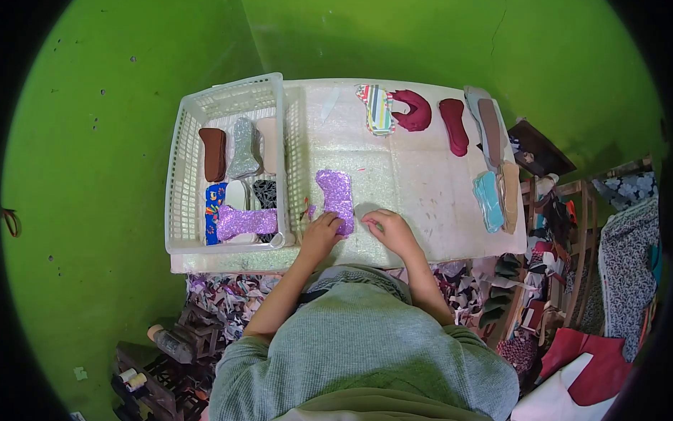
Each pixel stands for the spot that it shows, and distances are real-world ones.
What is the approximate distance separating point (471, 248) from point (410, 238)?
29.7 cm

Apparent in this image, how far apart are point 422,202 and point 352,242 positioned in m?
0.221

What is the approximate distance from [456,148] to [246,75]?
115.0cm

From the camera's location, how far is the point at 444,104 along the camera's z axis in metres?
0.598

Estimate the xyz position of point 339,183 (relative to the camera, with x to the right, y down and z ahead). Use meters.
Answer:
(0.007, -0.071, 0.568)

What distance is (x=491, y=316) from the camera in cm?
94.9

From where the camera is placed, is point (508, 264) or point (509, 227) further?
point (508, 264)

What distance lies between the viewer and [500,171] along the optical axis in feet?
1.866

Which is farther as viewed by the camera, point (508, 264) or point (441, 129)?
point (508, 264)

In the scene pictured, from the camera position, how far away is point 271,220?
52.6 cm

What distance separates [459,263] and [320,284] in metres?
1.028

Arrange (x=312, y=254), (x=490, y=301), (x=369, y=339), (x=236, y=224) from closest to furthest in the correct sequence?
(x=369, y=339) < (x=312, y=254) < (x=236, y=224) < (x=490, y=301)

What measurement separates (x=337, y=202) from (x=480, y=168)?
1.598ft

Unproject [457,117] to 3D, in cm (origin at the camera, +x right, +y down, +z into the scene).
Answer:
(38.5, -29.8, 58.4)

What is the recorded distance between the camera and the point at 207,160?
528 mm

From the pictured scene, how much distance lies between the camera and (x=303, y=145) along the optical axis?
0.592m

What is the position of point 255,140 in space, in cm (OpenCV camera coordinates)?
(-23.3, -20.0, 57.7)

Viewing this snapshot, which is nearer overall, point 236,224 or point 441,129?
point 236,224

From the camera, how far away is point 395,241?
411mm

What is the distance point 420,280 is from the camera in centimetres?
38.4

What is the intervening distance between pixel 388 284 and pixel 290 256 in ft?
0.847

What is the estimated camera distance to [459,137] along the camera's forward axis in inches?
22.68

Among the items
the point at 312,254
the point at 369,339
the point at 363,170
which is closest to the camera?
the point at 369,339
